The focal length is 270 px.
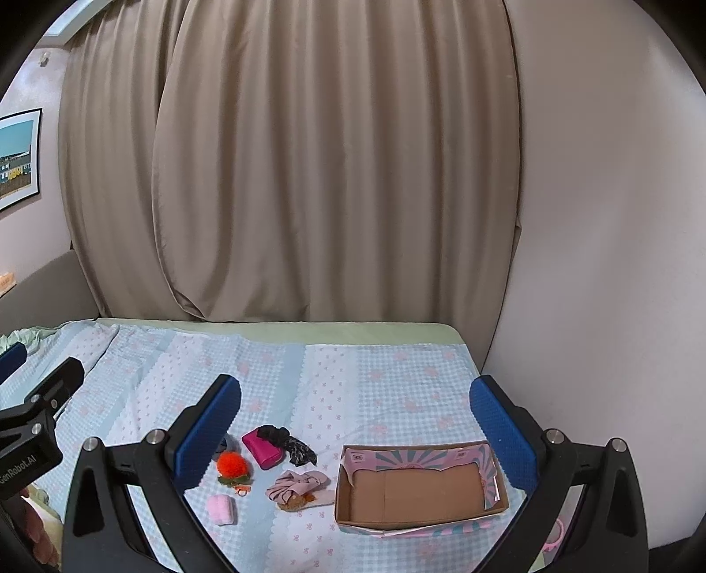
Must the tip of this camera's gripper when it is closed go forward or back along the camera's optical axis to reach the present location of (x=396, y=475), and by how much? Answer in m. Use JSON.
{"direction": "forward", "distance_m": 0.355}

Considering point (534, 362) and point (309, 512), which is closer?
point (309, 512)

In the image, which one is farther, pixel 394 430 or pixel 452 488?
pixel 394 430

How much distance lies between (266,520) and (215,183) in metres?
0.936

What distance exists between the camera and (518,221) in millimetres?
767

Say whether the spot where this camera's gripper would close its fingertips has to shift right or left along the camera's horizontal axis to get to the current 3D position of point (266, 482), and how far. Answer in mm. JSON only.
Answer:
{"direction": "left", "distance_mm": 198}

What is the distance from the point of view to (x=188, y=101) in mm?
578

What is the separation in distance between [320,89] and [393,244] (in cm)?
58.4

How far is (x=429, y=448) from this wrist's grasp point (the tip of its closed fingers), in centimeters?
44.6

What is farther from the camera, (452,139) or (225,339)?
(225,339)

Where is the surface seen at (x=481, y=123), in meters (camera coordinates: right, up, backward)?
(0.391, 0.541, -0.657)

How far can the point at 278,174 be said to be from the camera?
0.782 m

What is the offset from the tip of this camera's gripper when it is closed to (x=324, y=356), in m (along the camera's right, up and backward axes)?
(-0.099, -0.155, -0.711)

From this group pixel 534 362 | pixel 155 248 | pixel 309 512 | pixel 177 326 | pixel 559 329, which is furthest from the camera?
pixel 177 326

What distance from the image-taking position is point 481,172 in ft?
2.418

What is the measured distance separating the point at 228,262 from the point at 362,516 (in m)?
0.902

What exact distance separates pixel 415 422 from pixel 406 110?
35.09 inches

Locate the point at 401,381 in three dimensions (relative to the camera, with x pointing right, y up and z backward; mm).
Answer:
(131, -246, -744)

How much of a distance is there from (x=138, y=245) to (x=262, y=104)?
740mm

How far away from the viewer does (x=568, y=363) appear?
517 mm

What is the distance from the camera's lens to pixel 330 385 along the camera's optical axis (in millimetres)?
739

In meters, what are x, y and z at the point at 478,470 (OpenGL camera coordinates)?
(0.271, -0.387, -0.469)

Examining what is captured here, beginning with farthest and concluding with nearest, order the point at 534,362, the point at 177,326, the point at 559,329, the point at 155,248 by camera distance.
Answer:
the point at 177,326 → the point at 155,248 → the point at 534,362 → the point at 559,329

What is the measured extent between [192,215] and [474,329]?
1.122 meters

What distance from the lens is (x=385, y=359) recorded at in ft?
2.723

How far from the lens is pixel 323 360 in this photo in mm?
823

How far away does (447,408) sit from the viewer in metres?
0.645
